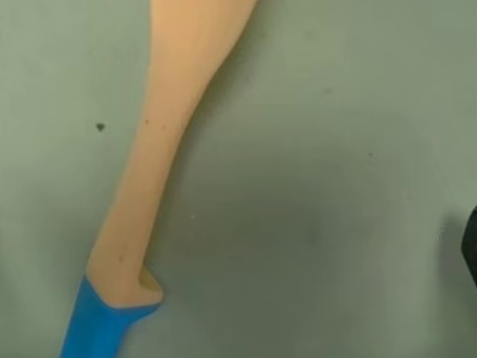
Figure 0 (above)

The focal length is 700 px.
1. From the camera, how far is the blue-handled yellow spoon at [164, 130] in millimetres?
127
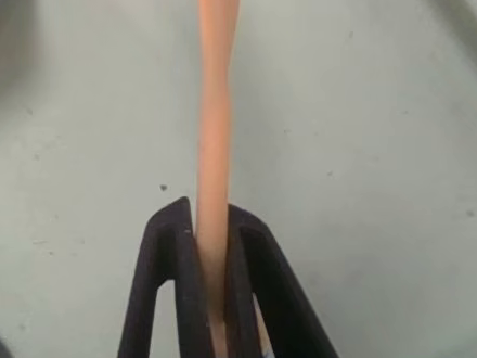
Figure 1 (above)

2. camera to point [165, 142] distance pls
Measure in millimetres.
184
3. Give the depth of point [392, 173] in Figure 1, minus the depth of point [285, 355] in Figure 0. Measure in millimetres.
26
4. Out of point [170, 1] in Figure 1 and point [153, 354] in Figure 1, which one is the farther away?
point [153, 354] in Figure 1
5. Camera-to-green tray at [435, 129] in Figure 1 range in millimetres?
180
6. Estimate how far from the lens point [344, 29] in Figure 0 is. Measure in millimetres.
130
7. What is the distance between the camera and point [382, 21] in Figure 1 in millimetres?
173
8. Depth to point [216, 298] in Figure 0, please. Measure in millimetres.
151
